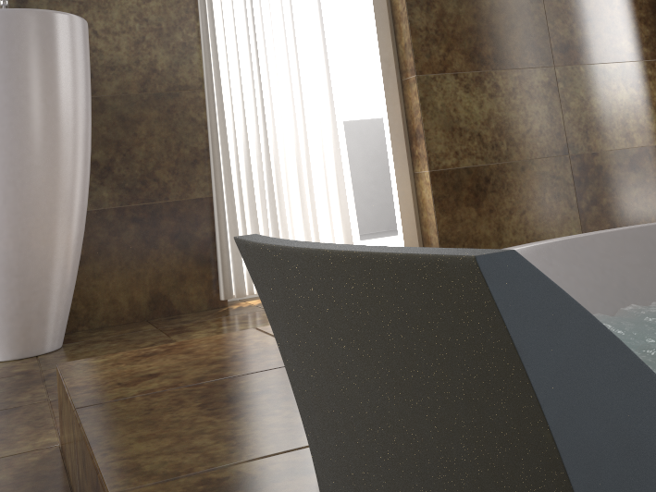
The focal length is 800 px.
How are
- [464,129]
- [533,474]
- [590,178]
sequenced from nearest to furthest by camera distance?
[533,474]
[464,129]
[590,178]

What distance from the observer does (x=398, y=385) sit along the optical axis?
0.39 metres

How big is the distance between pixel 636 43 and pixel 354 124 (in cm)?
258

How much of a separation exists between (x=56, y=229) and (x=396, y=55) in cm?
151

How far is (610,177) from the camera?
3282mm

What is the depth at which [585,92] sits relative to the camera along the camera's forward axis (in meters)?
3.24

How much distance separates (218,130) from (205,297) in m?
0.54

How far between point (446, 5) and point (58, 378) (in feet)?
7.21

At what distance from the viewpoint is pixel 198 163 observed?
104 inches

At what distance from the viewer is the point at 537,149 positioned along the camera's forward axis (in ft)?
10.3

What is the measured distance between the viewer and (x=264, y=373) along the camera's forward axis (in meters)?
1.13

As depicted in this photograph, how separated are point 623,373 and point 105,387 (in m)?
0.94

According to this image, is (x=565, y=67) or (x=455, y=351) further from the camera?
(x=565, y=67)

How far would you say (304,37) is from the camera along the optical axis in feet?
8.99

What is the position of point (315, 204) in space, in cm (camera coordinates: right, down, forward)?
(-4, -14, 279)

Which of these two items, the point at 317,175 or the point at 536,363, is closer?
the point at 536,363

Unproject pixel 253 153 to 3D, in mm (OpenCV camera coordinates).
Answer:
(-246, -305, 2672)

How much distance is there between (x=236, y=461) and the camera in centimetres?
79

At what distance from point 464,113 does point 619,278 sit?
1590 mm

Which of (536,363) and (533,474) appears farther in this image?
(533,474)

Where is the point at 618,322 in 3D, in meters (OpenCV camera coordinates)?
(0.47, 0.12, 1.37)

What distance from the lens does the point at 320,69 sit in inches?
109

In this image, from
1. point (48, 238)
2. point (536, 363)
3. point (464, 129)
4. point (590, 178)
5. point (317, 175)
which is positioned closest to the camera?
point (536, 363)
